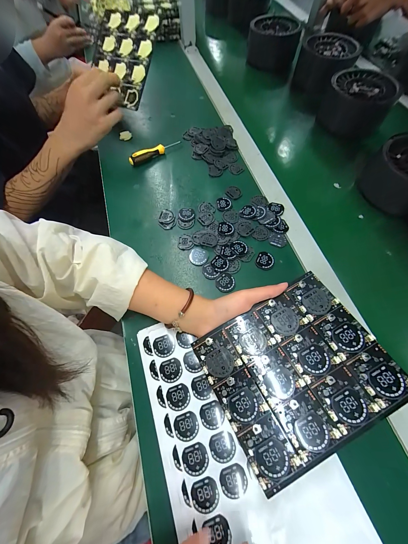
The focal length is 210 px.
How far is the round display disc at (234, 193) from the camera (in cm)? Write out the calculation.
Edge pixels: (225, 193), (241, 193)
True size ≈ 3.2 cm
Apparent size = 241 - 225 = 16 px
Distance from the camera = focal length × true size / apparent size = 210 × 3.2 / 16 = 42.0 cm
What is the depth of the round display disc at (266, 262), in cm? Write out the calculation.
Edge pixels: (255, 260), (274, 260)
True size ≈ 3.2 cm
Apparent size = 274 - 255 = 19 px
Distance from the camera = focal length × true size / apparent size = 210 × 3.2 / 19 = 35.4 cm
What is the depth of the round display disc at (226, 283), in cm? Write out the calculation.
Edge pixels: (225, 272), (225, 293)
True size ≈ 3.3 cm
Apparent size = 293 - 272 = 21 px
Distance from the camera = focal length × true size / apparent size = 210 × 3.3 / 21 = 33.0 cm
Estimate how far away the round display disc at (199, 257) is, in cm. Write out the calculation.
Edge pixels: (189, 256), (208, 256)
True size ≈ 3.2 cm
Apparent size = 208 - 189 = 19 px
Distance from the camera = focal length × true size / apparent size = 210 × 3.2 / 19 = 35.4 cm
